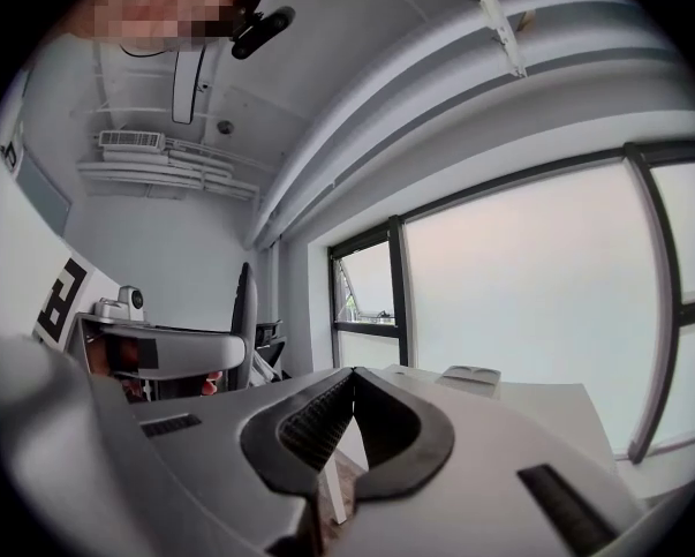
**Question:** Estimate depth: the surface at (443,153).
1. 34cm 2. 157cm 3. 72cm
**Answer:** 3

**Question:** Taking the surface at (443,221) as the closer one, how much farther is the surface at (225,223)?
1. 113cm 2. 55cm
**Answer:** 1

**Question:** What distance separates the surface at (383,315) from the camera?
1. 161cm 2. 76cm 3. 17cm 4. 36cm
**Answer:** 1

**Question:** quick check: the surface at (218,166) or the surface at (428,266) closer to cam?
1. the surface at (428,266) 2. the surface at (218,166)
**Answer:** 1

